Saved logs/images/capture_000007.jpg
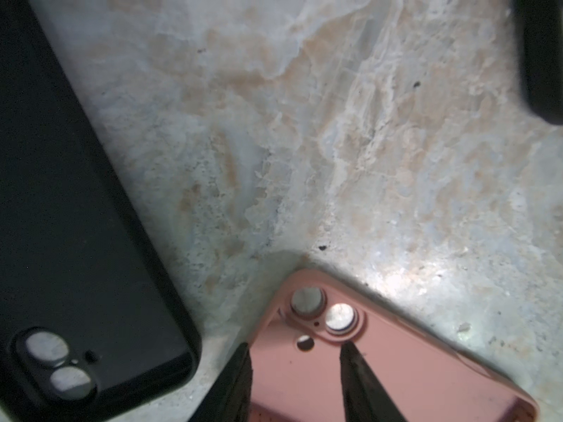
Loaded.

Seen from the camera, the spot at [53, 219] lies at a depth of 9.0 centimetres.
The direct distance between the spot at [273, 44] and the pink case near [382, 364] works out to 13.5 centimetres.
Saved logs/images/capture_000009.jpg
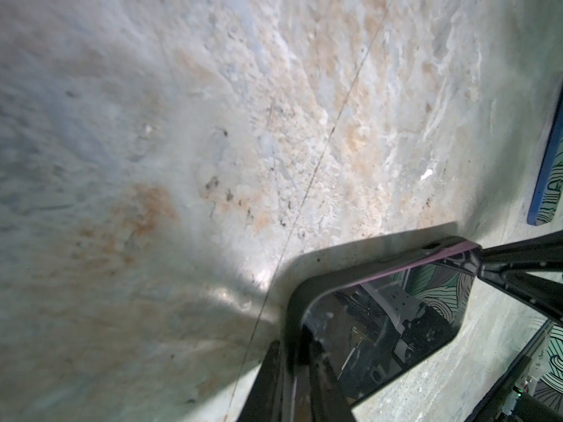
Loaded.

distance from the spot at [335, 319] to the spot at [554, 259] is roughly 14.2 centimetres
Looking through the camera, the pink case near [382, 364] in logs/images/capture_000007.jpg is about 10.8 centimetres away.
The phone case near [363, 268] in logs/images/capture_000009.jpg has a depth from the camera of 10.9 centimetres.
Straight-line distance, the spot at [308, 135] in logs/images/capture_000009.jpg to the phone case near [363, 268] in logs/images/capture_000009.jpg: 6.2 centimetres.
